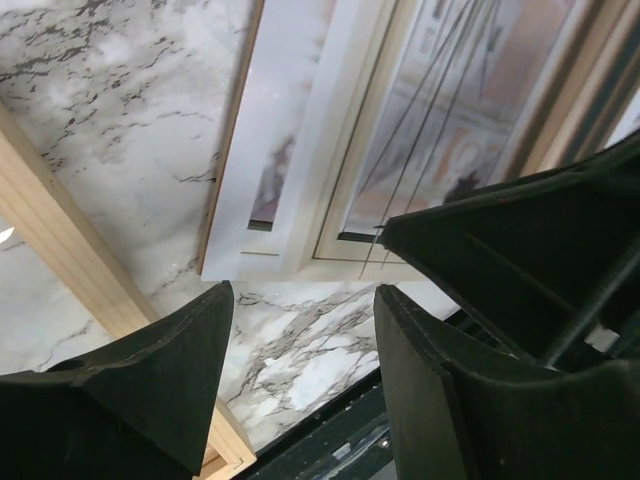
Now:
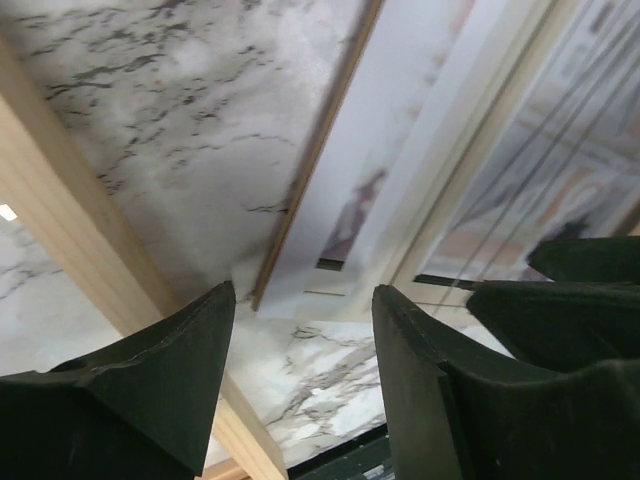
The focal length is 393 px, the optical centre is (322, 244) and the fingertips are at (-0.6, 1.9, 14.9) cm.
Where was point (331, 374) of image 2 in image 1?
[280, 342]
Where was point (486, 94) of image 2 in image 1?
[363, 69]
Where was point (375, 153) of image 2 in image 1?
[282, 122]
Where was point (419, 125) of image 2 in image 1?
[313, 97]
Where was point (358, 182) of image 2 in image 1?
[272, 148]
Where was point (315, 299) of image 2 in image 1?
[252, 260]
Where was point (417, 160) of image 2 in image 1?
[318, 127]
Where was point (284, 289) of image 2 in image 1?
[222, 253]
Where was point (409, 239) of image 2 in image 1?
[326, 198]
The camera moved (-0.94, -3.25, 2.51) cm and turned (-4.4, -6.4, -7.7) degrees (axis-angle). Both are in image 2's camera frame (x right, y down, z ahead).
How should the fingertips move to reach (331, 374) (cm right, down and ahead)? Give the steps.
Same point in image 1: (280, 342)
Lens distortion: small
Without the rotation = (280, 342) rotated by (4.4, 6.4, 7.7) degrees = (314, 307)
Shift in y = 307 − 374 = -67 px
Pixels from centre = 307 − 244 = 63 px
Depth = (focal length × move down − pixels from centre × move ahead) / shift = (393 × (-3.25) − 63 × 2.51) / (-67) = (-1277.25 − 158.13) / (-67) = -1435.38 / (-67) = 21.4 cm
Right of the camera = (x − centre x) × depth / focal length = (331 − 322) × 21.4 / 393 = 0.5 cm
Down from the camera = (y − centre y) × depth / focal length = (374 − 244) × 21.4 / 393 = 7.1 cm
From the fingertips = (right, down, depth) − fingertips = (0.5, 7.1, 21.4) − (-0.6, 1.9, 14.9) = (1.1, 5.2, 6.5) cm
Would closing now pinch that exact spot? no
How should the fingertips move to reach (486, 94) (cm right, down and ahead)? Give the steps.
Same point in image 1: (363, 69)
Lens distortion: small
Without the rotation = (363, 69) rotated by (4.4, 6.4, 7.7) degrees = (437, 38)
Shift in y = 38 − 94 = -56 px
Pixels from centre = 38 − 244 = -206 px
Depth = (focal length × move down − pixels from centre × move ahead) / shift = (393 × (-3.25) − (-206) × 2.51) / (-56) = (-1277.25 − (-517.06)) / (-56) = -760.19 / (-56) = 13.6 cm
Right of the camera = (x − centre x) × depth / focal length = (486 − 322) × 13.6 / 393 = 5.7 cm
Down from the camera = (y − centre y) × depth / focal length = (94 − 244) × 13.6 / 393 = -5.2 cm
From the fingertips = (right, down, depth) − fingertips = (5.7, -5.2, 13.6) − (-0.6, 1.9, 14.9) = (6.3, -7.1, -1.3) cm
Would closing now pinch that exact spot? no
